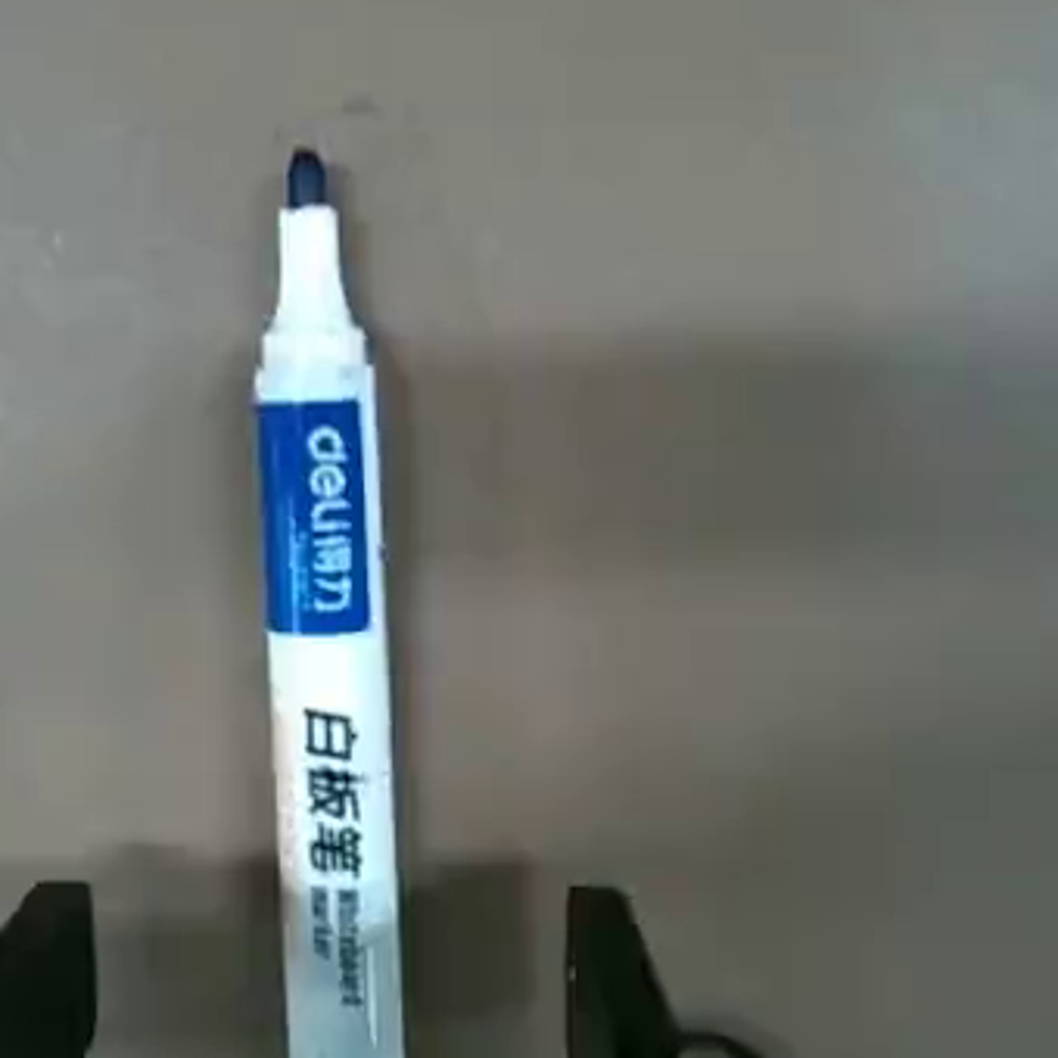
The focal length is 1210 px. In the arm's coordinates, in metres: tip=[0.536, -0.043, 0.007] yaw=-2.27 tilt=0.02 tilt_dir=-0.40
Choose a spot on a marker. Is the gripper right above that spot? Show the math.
Marker: pixel (312, 384)
Going straight down, the gripper lands at: (333, 934)
Offset right in the picture ≈ -0.002 m
Offset up in the picture ≈ 0.070 m
Picture right, in the arm's axes = (cos(yaw), sin(yaw)) = (cos(-2.27), sin(-2.27)) = (-0.644, -0.765)
Picture up, in the arm's axes = (-sin(yaw), cos(yaw)) = (0.765, -0.644)
Move = offset right × picture right + offset up × picture up = -0.002 × (-0.644, -0.765) + 0.070 × (0.765, -0.644) = (0.055, -0.044) m
New position = tip + move = (0.536, -0.043) + (0.055, -0.044) = (0.591, -0.087) m
Length of the move = √(0.055² + (-0.044)²) = 0.070 m
Lined up (within 0.02 m)? 0.070 ≥ 0.02, so no
